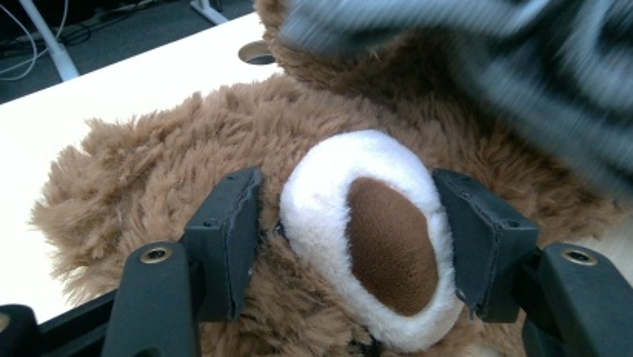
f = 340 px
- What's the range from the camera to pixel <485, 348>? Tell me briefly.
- The camera's distance to pixel <485, 348> comes out to 14.8 centimetres.
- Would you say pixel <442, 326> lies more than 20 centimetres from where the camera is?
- No.
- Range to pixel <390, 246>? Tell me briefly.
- Pixel <390, 246> is at a depth of 8.8 centimetres.
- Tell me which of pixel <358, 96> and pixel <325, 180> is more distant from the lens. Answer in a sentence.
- Between pixel <358, 96> and pixel <325, 180>, the more distant from the lens is pixel <358, 96>.
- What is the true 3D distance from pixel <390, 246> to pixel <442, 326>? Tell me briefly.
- The distance separating pixel <390, 246> and pixel <442, 326> is roughly 2.6 centimetres.
